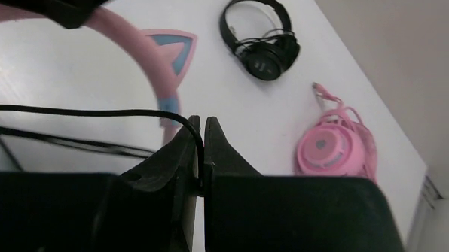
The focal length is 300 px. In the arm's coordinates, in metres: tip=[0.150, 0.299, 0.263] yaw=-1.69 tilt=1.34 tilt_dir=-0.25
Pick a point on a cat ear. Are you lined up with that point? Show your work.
Cat ear: pixel (176, 45)
Spot straight below the gripper: (104, 178)
Offset right in the image ≈ 0.007 m
Offset up in the image ≈ 0.084 m
Image right, in the arm's axes = (cos(yaw), sin(yaw)) = (cos(-1.69), sin(-1.69)) = (-0.119, -0.993)
Image up, in the arm's axes = (-sin(yaw), cos(yaw)) = (0.993, -0.119)
Move = offset right · image right + offset up · image up = 0.007 · (-0.119, -0.993) + 0.084 · (0.993, -0.119) = (0.083, -0.017) m
Goal = tip + move = (0.150, 0.299) + (0.083, -0.017) = (0.233, 0.282) m
Distance to move = √(0.083² + (-0.017)²) = 0.085 m
Lined up (within 0.02 m)? 0.085 ≥ 0.02, so no
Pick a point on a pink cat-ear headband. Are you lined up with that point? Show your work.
Pink cat-ear headband: pixel (163, 53)
Spot straight below the gripper: (104, 178)
Offset right in the image ≈ -0.003 m
Offset up in the image ≈ 0.074 m
Image right, in the arm's axes = (cos(yaw), sin(yaw)) = (cos(-1.69), sin(-1.69)) = (-0.119, -0.993)
Image up, in the arm's axes = (-sin(yaw), cos(yaw)) = (0.993, -0.119)
Move = offset right · image right + offset up · image up = -0.003 · (-0.119, -0.993) + 0.074 · (0.993, -0.119) = (0.074, -0.006) m
Goal = tip + move = (0.150, 0.299) + (0.074, -0.006) = (0.224, 0.293) m
Distance to move = √(0.074² + (-0.006)²) = 0.074 m
Lined up (within 0.02 m)? 0.074 ≥ 0.02, so no
